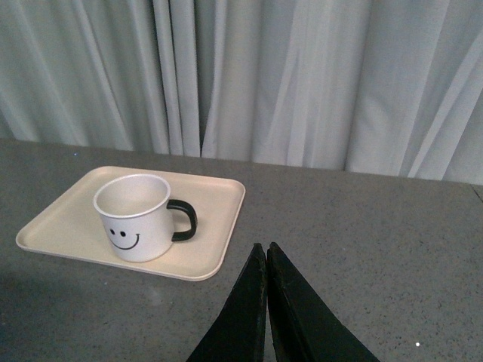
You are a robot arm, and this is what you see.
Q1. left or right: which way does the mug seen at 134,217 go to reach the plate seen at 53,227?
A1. Left.

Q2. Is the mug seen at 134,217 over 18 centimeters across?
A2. No.

